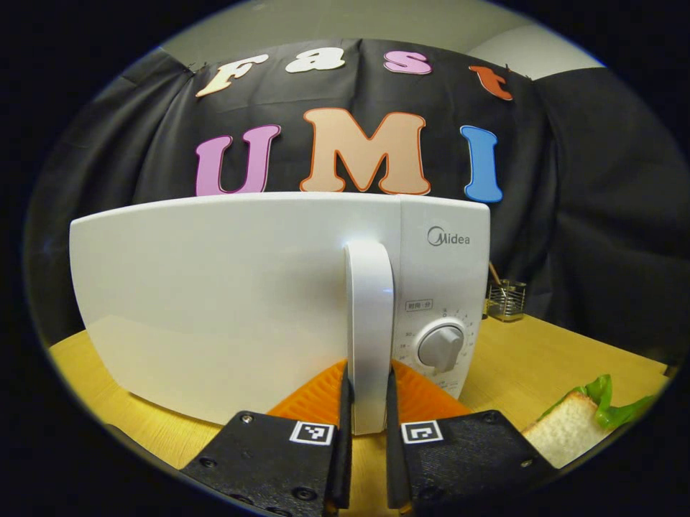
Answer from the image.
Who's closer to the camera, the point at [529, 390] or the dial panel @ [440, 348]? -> dial panel @ [440, 348]
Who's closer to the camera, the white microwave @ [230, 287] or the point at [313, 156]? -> white microwave @ [230, 287]
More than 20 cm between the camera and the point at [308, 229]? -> No.
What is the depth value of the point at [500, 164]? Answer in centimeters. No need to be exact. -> 54
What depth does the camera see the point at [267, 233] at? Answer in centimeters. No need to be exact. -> 12
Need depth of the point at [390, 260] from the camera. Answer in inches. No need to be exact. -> 5
